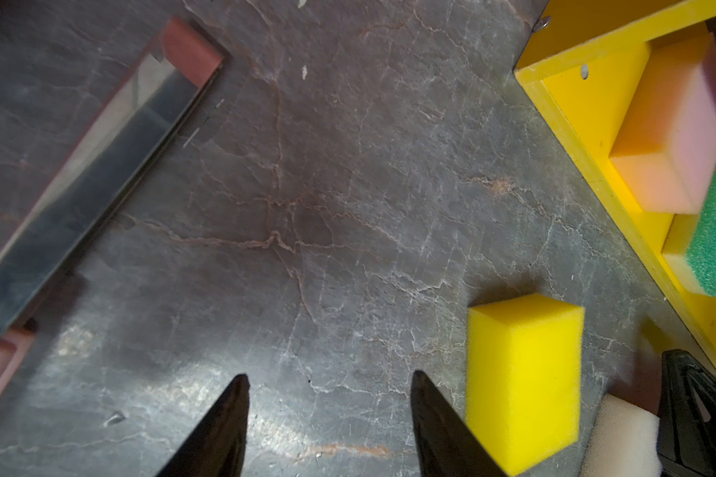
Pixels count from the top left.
> Reading the photo row by row from the top, which of the pink sponge at (666, 116) or the small yellow sponge at (526, 331) would you reach first?
The pink sponge
> Would it be a mistake to describe the small yellow sponge at (526, 331) as being to the left of the pink sponge at (666, 116) in this photo?
No
> Would shifting the small yellow sponge at (526, 331) a little to the left in the picture bring it closer to the pink sponge at (666, 116) there?
No
